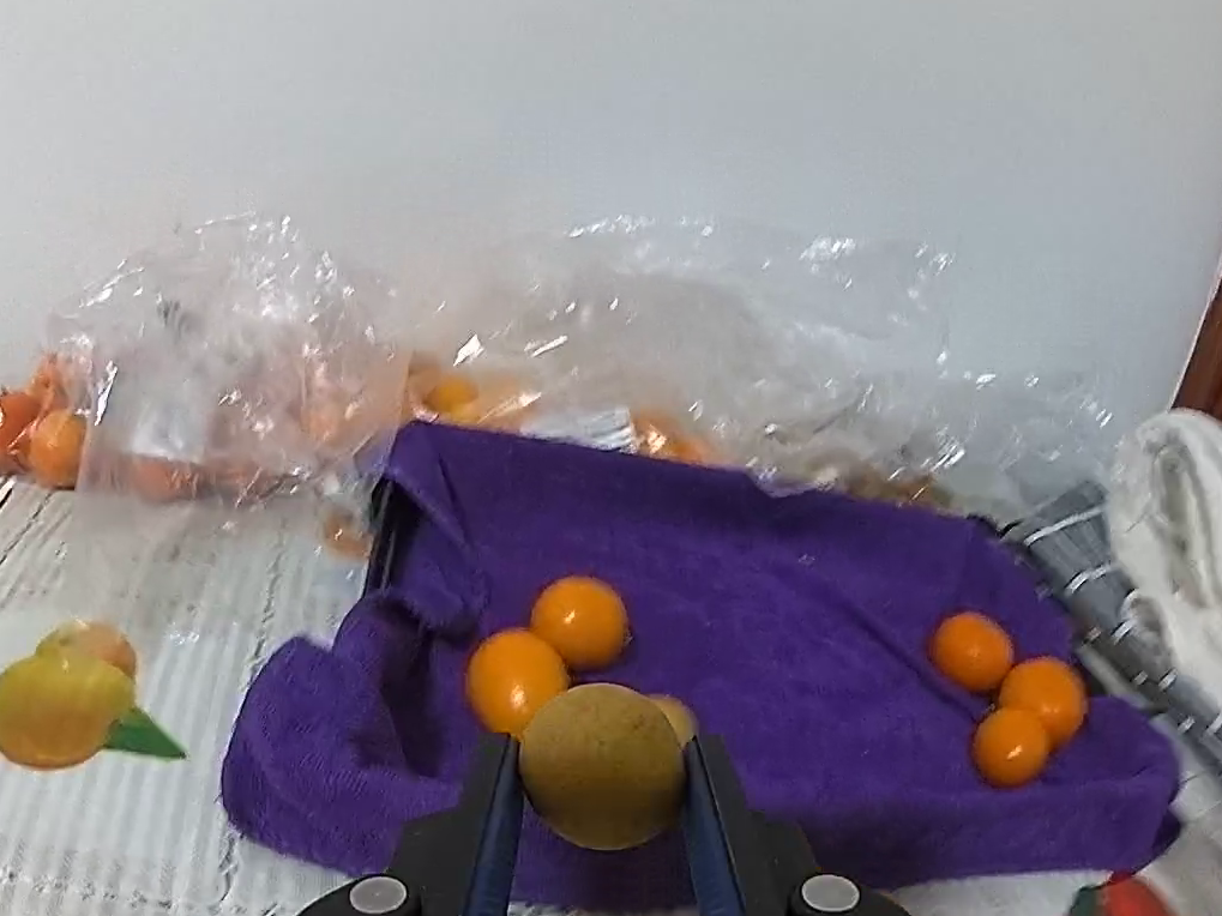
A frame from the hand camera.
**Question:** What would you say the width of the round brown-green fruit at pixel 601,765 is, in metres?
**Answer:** roughly 0.025 m

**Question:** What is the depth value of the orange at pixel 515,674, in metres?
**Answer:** roughly 0.221 m

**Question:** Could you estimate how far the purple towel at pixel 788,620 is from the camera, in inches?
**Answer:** roughly 12.9 in

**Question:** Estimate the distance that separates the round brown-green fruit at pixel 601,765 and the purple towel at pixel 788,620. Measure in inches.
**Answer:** roughly 9.2 in

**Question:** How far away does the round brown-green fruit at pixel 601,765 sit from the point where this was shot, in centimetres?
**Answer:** roughly 11.0 cm

